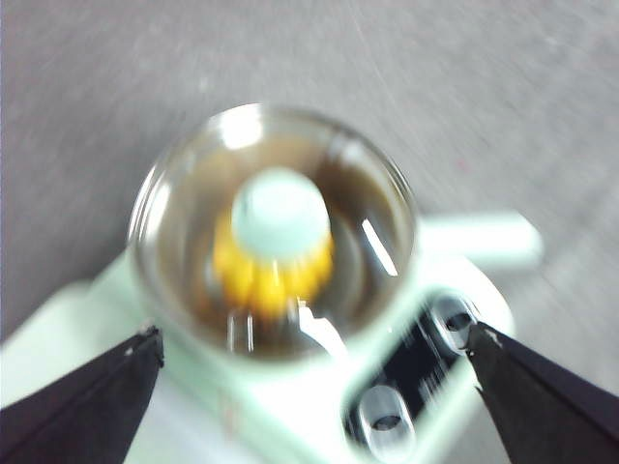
Determine the axial distance between the fingertips and the pumpkin at x=266, y=280.

0.108 metres

The pumpkin at x=266, y=280 right of the gripper?

No

